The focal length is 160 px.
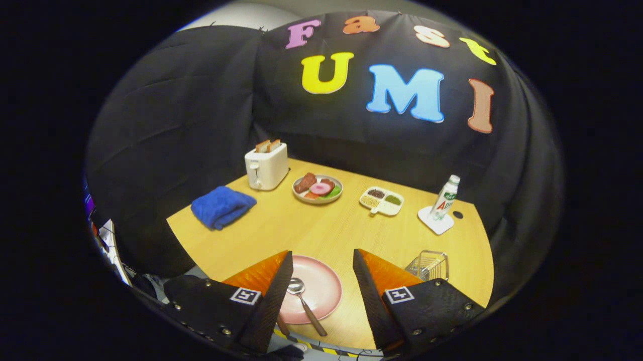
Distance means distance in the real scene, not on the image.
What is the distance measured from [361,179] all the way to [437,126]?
0.476 m

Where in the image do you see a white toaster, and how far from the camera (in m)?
(266, 166), 0.559 m

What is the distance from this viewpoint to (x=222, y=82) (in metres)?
0.691

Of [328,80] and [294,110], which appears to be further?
[294,110]

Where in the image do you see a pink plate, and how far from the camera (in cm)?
[321,285], 27.7 cm

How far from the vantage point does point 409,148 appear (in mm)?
672

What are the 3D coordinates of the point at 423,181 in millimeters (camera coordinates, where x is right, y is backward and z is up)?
(472, -696, 30)

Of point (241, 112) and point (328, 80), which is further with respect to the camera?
point (241, 112)

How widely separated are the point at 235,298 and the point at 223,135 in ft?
3.792

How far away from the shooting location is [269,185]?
23.76 inches

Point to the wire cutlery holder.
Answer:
[429,265]

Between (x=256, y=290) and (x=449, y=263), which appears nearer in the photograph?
(x=256, y=290)

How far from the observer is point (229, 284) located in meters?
0.064

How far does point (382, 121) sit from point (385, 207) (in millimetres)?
455

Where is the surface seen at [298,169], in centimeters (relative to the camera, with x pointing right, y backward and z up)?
(-14.4, -84.4, 10.8)

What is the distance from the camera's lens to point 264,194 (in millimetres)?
599

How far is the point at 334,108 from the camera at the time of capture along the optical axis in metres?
0.748

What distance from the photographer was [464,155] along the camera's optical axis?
0.545m

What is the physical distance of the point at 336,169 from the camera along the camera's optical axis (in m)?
0.882

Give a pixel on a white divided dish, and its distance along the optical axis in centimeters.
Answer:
(382, 200), 57.9 centimeters

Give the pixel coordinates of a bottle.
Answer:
(445, 198)

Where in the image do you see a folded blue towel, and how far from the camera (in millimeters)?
(222,207), 416 millimeters

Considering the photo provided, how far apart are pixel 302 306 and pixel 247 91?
4.374 ft
